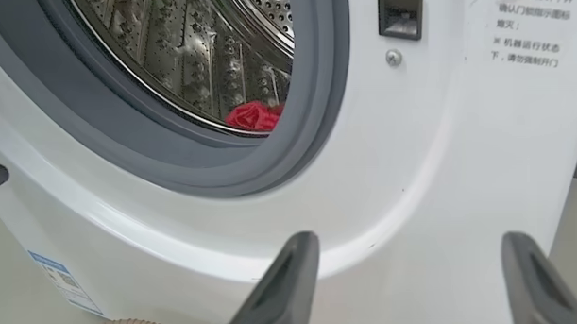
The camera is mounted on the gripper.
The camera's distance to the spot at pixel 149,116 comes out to 51.6 cm.
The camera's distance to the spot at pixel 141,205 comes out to 48.9 cm.
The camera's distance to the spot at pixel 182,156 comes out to 44.8 cm.
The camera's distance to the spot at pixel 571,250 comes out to 68.2 cm.
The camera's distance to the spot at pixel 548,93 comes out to 19.6 cm.
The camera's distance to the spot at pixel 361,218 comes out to 33.6 cm.
